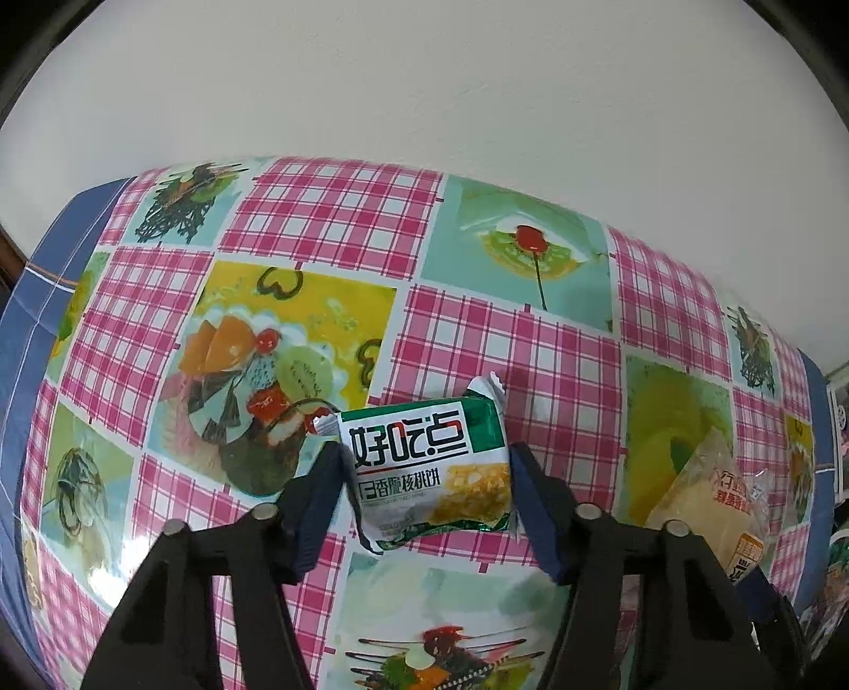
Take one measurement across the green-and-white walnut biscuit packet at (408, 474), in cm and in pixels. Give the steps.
Physical size ≈ 5.9 cm
Edges: (349, 490), (508, 449)
Size in the image = √((508 − 349)² + (490 − 449)²) = 164 px
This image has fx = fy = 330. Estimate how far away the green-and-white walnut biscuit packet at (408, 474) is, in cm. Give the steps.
Distance from the camera = focal length × physical size ÷ size in the image = 330 × 5.9 ÷ 164 = 11.9 cm
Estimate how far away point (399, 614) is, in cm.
11.4
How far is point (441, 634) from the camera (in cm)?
11.1
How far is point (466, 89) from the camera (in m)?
0.136
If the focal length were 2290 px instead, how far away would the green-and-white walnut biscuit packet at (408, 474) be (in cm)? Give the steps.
Distance from the camera = focal length × physical size ÷ size in the image = 2290 × 5.9 ÷ 164 = 82.4 cm
